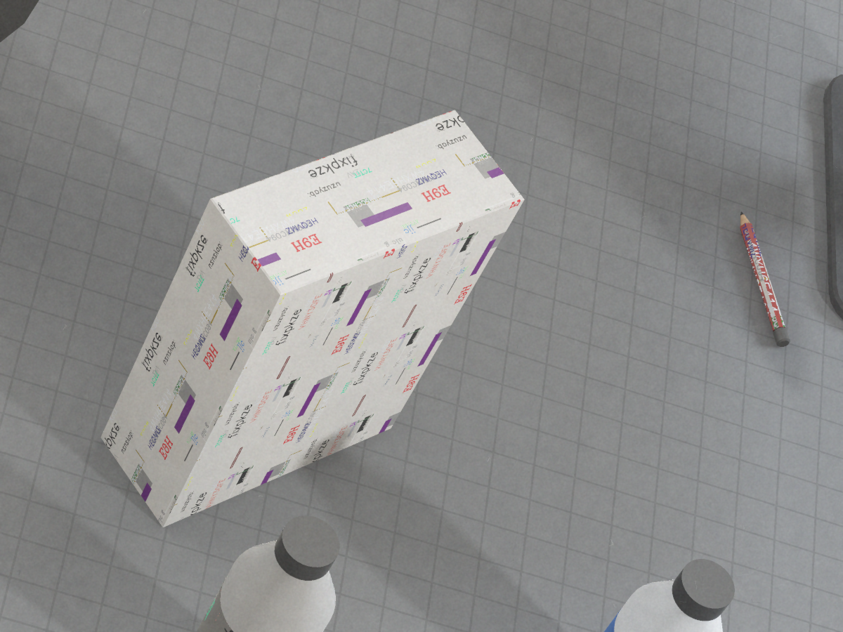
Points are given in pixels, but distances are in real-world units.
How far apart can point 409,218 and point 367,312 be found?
6.2 centimetres

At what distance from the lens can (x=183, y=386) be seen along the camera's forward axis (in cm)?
164.6

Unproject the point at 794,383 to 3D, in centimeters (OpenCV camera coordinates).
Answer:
(23.2, 4.2, 193.3)

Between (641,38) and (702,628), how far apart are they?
22.11 inches

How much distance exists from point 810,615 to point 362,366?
1.076 feet

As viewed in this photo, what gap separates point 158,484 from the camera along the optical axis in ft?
5.574

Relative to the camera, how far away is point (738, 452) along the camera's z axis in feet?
6.181

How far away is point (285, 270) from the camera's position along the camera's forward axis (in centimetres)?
155.6

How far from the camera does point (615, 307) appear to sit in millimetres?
1920

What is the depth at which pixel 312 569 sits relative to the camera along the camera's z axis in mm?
1536

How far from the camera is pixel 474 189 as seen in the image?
163.2 cm

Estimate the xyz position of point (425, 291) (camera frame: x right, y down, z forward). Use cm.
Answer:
(0.2, -1.3, 166.1)

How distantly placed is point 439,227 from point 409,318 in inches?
3.43

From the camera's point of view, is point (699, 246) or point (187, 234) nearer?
point (187, 234)

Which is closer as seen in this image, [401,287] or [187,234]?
[401,287]

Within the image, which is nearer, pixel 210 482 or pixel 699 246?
pixel 210 482

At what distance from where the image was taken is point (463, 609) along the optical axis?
68.77 inches
